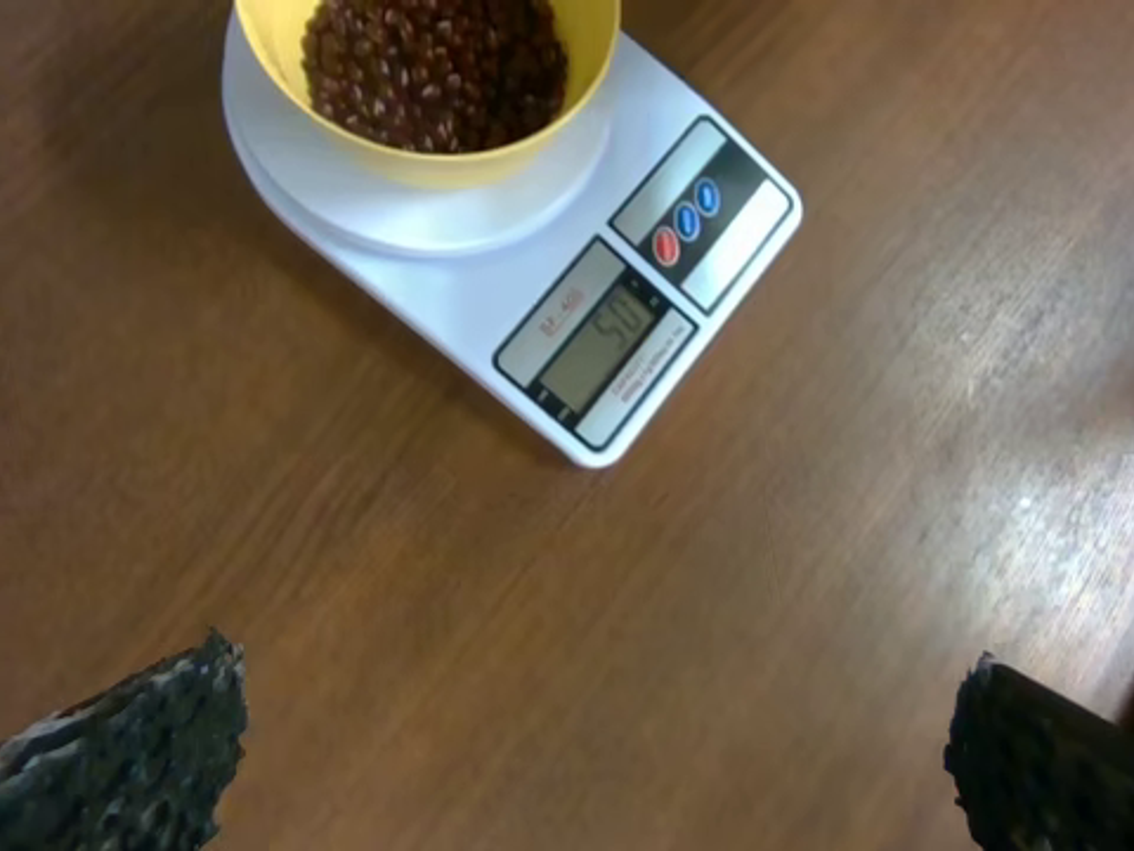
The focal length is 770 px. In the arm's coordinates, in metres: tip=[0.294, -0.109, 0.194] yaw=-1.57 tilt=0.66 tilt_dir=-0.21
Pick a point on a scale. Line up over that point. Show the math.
Scale: pixel (570, 273)
Going straight down, the gripper lands at: (521, 611)
Error right in the image ≈ 0.014 m
Error up in the image ≈ 0.129 m
Image right, in the arm's axes = (cos(yaw), sin(yaw)) = (cos(-1.57), sin(-1.57)) = (0.001, -1.000)
Image up, in the arm's axes = (-sin(yaw), cos(yaw)) = (1.000, 0.001)
Move = error right × image right + error up × image up = 0.014 × (0.001, -1.000) + 0.129 × (1.000, 0.001) = (0.129, -0.014) m
Target = tip + move = (0.294, -0.109) + (0.129, -0.014) = (0.423, -0.123) m
Length of the move = √(0.129² + (-0.014)²) = 0.130 m
Lined up already (within 0.02 m)? 0.130 ≥ 0.02, so no
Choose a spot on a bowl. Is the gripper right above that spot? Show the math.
Bowl: pixel (445, 166)
Going straight down, the gripper lands at: (521, 611)
Error right in the image ≈ -0.032 m
Error up in the image ≈ 0.140 m
Image right, in the arm's axes = (cos(yaw), sin(yaw)) = (cos(-1.57), sin(-1.57)) = (0.001, -1.000)
Image up, in the arm's axes = (-sin(yaw), cos(yaw)) = (1.000, 0.001)
Move = error right × image right + error up × image up = -0.032 × (0.001, -1.000) + 0.140 × (1.000, 0.001) = (0.140, 0.032) m
Target = tip + move = (0.294, -0.109) + (0.140, 0.032) = (0.434, -0.077) m
Length of the move = √(0.140² + 0.032²) = 0.144 m
Lined up (within 0.02 m)? 0.144 ≥ 0.02, so no
